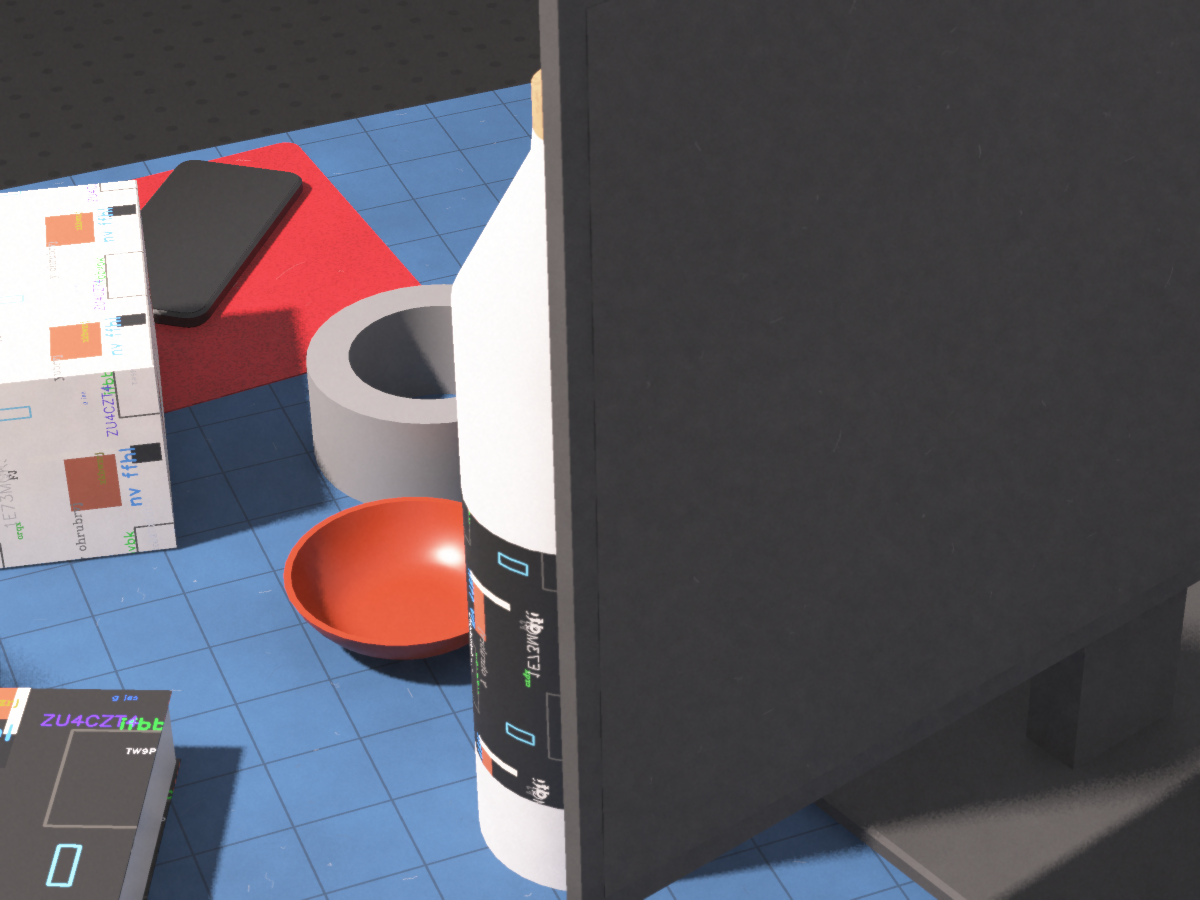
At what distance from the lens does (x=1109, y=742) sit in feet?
3.618

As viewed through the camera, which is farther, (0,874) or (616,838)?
(0,874)

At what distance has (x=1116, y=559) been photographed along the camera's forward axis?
40.45 inches

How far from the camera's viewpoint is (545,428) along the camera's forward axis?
94.2 centimetres

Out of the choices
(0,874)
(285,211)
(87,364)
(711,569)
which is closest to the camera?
(711,569)

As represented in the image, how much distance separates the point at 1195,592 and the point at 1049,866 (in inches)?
7.10

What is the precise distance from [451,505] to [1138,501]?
319 mm

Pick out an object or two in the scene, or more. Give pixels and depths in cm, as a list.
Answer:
- bowl [385, 578]: 121.0 cm

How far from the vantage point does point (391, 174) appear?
150.0 centimetres

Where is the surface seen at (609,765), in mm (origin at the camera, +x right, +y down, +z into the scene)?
(3, 98, 893)

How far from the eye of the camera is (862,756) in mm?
982

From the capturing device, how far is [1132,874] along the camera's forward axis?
1048 mm

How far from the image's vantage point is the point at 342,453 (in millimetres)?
1254

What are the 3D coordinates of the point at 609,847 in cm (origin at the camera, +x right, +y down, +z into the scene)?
(0.3, 12.6, 91.2)

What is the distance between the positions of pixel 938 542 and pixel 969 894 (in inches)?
6.25

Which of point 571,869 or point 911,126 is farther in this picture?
point 571,869

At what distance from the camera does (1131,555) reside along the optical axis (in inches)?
40.65

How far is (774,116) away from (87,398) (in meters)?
0.463
